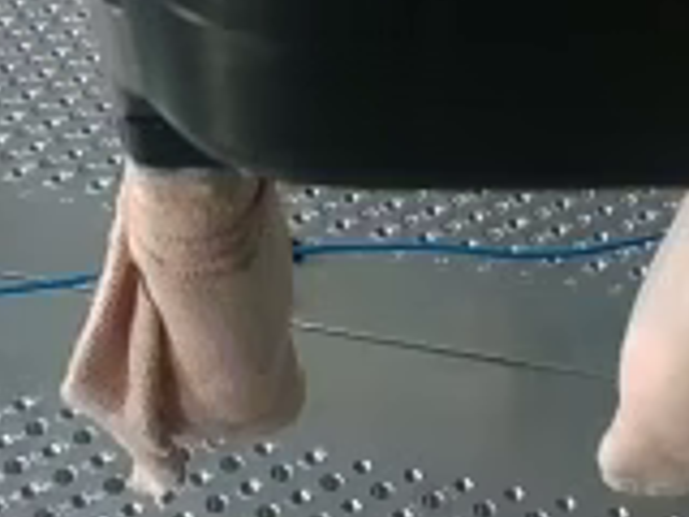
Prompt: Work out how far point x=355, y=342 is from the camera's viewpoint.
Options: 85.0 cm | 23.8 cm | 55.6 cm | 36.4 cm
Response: 55.6 cm

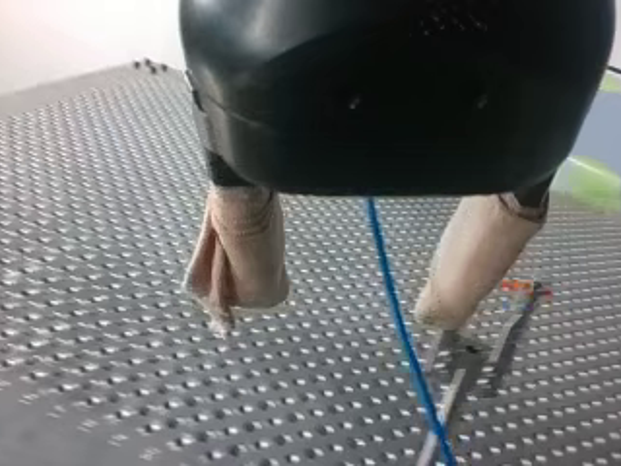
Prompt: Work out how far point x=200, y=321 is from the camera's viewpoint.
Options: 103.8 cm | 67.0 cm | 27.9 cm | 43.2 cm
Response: 43.2 cm

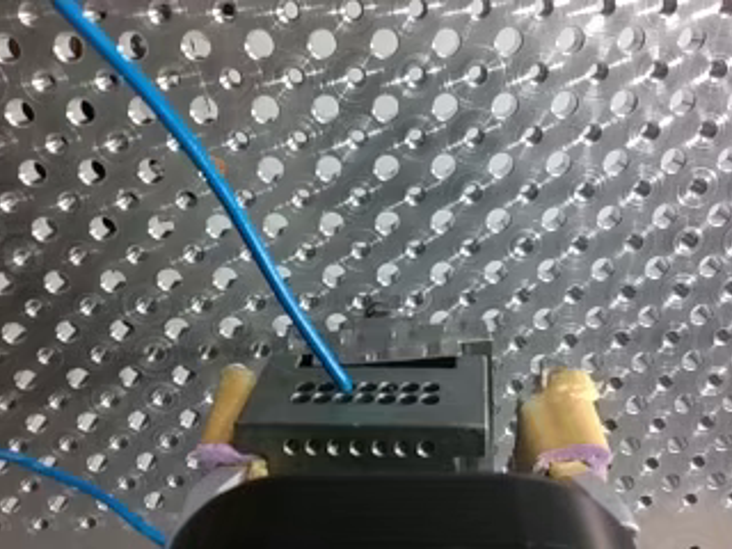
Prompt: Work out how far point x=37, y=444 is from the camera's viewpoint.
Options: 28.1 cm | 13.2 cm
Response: 28.1 cm

